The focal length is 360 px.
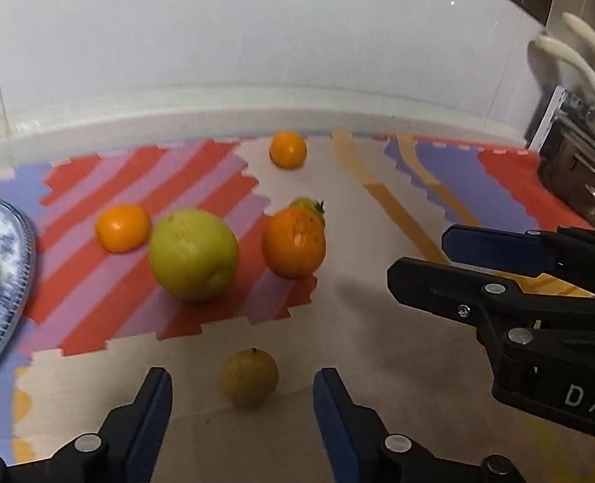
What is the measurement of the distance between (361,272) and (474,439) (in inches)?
5.16

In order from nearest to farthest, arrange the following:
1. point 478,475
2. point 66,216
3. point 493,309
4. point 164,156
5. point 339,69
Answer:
1. point 478,475
2. point 493,309
3. point 66,216
4. point 164,156
5. point 339,69

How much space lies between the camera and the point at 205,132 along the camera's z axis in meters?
0.307

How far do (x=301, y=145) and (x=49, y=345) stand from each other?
0.251 metres

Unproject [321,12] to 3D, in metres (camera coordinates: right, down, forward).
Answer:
(0.030, -0.213, 0.283)

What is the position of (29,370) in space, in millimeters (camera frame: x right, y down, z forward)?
(-135, 63, 135)

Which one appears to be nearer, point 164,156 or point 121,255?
point 121,255

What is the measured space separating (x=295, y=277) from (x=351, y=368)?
0.208 ft

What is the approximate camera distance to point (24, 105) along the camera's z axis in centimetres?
22.3

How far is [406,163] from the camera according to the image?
38.5 cm

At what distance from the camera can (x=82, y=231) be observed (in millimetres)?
215

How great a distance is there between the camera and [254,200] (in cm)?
27.5

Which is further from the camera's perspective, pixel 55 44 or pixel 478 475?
pixel 55 44

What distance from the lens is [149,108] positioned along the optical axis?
0.278m

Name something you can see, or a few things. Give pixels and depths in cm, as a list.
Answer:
- big green apple (192,254): 16.9 cm
- small yellowish fruit (249,377): 14.5 cm
- blue-rimmed white plate (13,262): 16.9 cm

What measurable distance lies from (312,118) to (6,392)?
13.25 inches

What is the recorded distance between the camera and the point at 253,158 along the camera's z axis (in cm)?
31.9

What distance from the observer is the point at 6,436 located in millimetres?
106
